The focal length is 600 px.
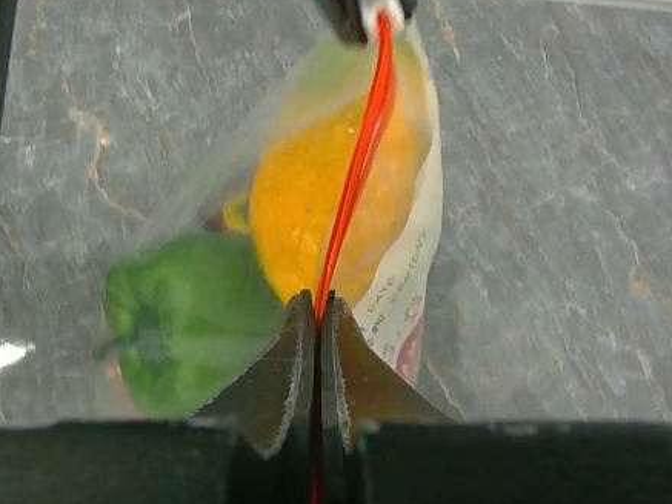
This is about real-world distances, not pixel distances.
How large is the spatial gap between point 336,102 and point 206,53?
29.4 centimetres

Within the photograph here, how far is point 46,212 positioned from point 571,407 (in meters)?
0.35

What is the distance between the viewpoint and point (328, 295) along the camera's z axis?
0.14 metres

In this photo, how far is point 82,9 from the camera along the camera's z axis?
41.6 centimetres

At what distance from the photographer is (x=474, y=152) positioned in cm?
44.7

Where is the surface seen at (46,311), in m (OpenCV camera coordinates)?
(-0.167, 0.034, 0.345)

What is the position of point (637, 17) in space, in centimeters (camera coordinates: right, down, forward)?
(27.3, -21.2, 53.5)

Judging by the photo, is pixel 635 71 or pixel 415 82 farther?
pixel 635 71

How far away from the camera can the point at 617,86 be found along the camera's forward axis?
0.50 metres

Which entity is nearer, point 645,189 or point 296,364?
point 296,364

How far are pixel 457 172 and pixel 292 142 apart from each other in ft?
0.93

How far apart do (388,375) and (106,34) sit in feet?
1.31

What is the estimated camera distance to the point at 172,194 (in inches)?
15.15

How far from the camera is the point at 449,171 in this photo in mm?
437

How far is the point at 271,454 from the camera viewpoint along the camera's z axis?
0.04 metres

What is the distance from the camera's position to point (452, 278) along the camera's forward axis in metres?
0.41

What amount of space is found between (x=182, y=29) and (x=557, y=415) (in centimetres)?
37.1

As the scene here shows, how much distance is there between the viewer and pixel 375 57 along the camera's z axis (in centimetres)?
14.9

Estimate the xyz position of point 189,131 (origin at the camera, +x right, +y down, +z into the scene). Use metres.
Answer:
(-0.099, -0.082, 0.403)

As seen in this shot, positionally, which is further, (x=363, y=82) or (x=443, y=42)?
(x=443, y=42)

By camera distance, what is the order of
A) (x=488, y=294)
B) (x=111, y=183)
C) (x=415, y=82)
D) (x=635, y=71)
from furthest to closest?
(x=635, y=71)
(x=488, y=294)
(x=111, y=183)
(x=415, y=82)

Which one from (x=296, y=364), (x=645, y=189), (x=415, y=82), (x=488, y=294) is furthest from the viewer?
(x=645, y=189)

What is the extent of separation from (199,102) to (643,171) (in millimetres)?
348
